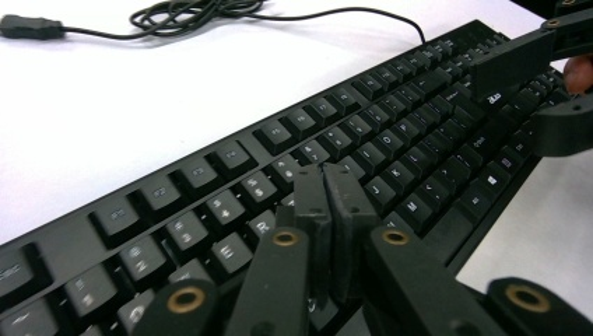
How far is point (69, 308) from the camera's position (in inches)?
4.13

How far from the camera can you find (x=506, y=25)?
37.8 centimetres

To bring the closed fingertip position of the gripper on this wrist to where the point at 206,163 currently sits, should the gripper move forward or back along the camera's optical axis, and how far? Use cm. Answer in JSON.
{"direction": "forward", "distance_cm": 3.1}

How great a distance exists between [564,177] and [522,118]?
0.06m

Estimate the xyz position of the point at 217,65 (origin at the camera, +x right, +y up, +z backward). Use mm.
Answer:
(-57, 75, -221)

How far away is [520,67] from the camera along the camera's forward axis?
161mm

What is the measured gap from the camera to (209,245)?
0.13 metres

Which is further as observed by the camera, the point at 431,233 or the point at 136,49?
the point at 136,49

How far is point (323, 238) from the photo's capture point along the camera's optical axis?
0.245 feet

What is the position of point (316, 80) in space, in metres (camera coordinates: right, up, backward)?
(0.017, 0.067, -0.234)

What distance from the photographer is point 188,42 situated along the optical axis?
0.23 meters

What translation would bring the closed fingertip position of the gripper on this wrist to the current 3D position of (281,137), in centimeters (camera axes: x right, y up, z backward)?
(-1.8, 2.2, -4.9)

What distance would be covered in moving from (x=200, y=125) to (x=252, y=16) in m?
0.13

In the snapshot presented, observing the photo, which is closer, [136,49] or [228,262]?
[228,262]

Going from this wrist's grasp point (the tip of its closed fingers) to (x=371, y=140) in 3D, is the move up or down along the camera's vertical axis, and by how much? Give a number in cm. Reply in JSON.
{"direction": "up", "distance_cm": 2.2}

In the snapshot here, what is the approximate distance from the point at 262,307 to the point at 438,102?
206 mm

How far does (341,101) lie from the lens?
0.619 feet

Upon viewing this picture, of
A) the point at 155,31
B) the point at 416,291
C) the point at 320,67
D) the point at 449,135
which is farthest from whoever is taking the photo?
the point at 320,67

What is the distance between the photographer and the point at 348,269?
0.241ft

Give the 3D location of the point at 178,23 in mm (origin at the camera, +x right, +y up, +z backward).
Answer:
(-88, 108, -226)

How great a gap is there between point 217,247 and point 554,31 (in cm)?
19.4

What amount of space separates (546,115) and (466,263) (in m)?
0.09

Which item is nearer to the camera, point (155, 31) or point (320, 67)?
point (155, 31)

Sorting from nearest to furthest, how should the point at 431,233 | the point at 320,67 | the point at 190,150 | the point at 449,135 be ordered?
the point at 431,233
the point at 190,150
the point at 449,135
the point at 320,67

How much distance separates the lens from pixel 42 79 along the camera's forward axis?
0.18 m

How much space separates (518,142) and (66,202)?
27.4 cm

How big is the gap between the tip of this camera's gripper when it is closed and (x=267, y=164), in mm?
50
